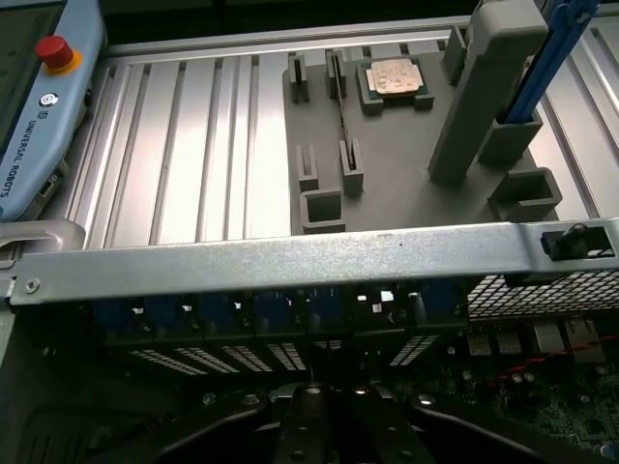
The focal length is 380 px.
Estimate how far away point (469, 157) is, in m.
0.30
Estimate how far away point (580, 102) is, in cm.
35.9
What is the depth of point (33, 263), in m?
0.12
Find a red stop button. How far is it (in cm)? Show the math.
Location: (52, 48)
Edges: (44, 62), (65, 41)
Size in the image = √((65 - 44)² + (62 - 41)²) = 30 px
Physical size ≈ 2.6 cm
Depth = focal length · physical size / size in the image = 380 · 2.6 / 30 = 32.9 cm
